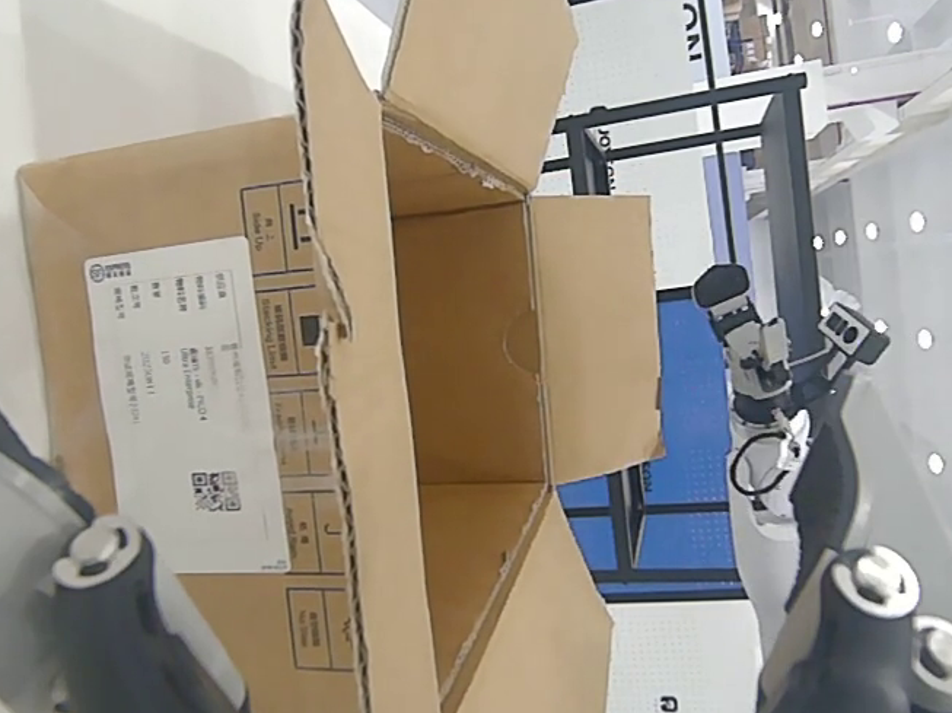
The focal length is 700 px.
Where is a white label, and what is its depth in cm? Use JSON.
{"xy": [169, 315], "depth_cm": 26.4}
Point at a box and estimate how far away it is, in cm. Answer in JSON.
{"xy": [254, 293], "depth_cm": 25.5}
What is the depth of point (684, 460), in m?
3.353
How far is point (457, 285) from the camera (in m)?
0.474
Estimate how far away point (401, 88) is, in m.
0.242
